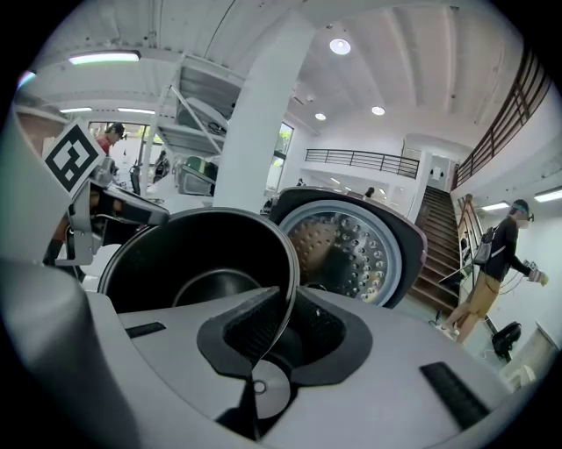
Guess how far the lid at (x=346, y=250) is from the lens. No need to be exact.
8 in
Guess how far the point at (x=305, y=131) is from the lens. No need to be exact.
239 in
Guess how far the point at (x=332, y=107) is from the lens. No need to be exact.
184 in
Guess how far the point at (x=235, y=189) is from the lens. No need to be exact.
27 in
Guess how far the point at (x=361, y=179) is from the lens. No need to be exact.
199 in
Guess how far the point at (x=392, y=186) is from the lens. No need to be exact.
164 in
